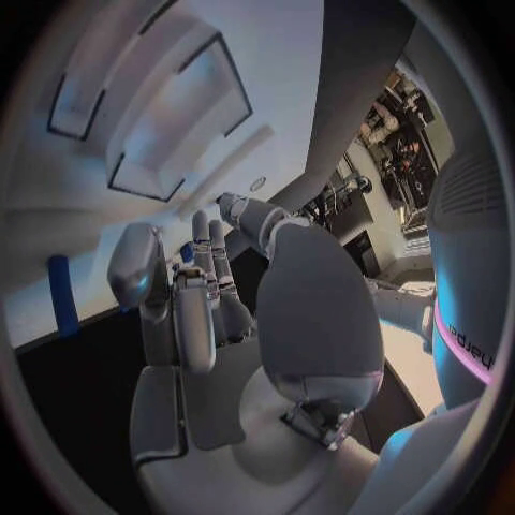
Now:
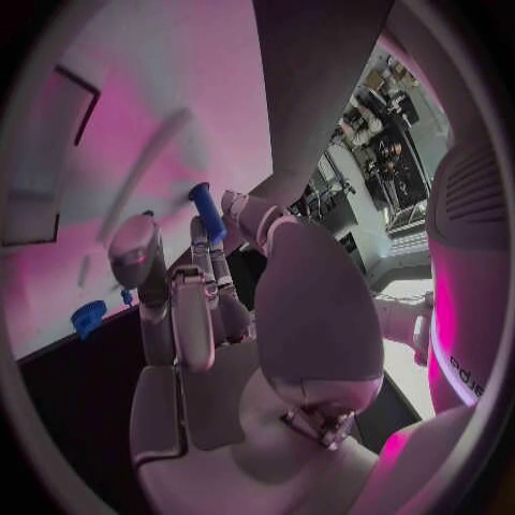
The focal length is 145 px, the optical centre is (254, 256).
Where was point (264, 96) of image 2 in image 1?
[309, 119]
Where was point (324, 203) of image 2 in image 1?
[340, 200]
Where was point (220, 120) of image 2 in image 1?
[281, 135]
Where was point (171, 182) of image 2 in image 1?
[242, 175]
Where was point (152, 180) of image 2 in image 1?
[232, 172]
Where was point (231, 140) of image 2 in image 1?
[283, 148]
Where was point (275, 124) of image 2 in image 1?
[311, 137]
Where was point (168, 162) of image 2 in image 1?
[246, 161]
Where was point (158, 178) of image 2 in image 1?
[236, 171]
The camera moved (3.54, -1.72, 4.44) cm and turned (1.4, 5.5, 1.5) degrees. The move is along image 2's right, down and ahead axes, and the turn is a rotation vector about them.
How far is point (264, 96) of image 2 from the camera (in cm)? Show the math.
In image 1: (309, 119)
Lens distortion: too large to triangulate
Depth by eye ≈ 8.3 cm
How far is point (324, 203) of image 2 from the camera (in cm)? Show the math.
In image 1: (340, 200)
Lens distortion: too large to triangulate
Depth by eye ≈ 137.1 cm
